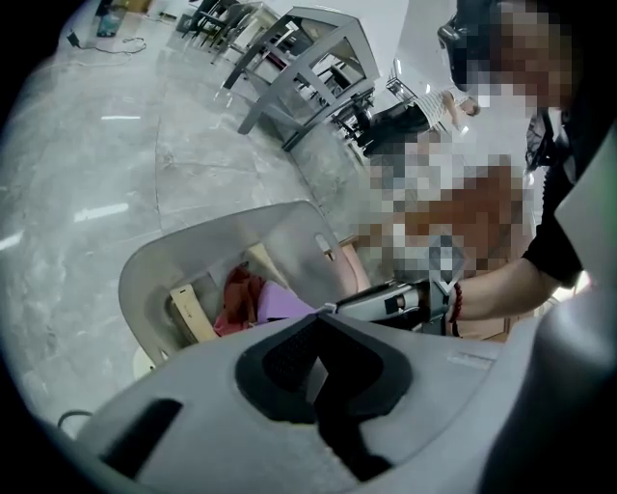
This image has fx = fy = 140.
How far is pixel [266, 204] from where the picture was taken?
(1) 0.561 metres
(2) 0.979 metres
1
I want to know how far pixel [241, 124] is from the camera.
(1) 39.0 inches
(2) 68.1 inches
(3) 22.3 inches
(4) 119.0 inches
3
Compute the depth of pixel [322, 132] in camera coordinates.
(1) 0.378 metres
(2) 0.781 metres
2
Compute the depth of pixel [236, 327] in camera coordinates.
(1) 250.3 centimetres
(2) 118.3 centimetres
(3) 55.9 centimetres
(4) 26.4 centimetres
4
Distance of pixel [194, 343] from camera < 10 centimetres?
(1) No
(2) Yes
1
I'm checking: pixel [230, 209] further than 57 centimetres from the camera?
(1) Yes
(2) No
2
